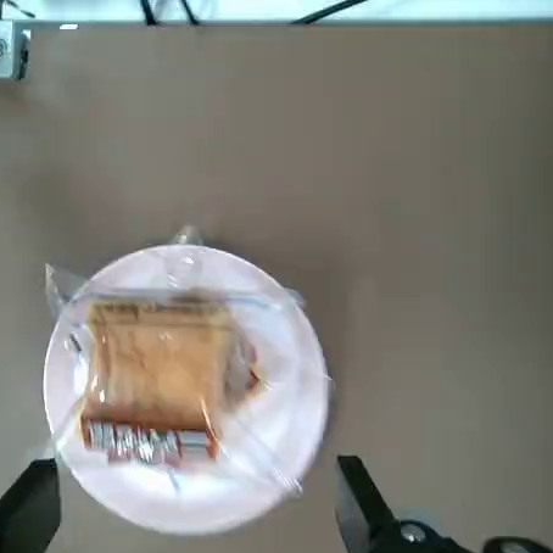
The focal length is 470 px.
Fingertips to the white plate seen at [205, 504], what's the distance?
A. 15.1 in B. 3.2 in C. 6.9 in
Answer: C.
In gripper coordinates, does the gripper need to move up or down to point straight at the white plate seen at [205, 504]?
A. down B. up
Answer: A.
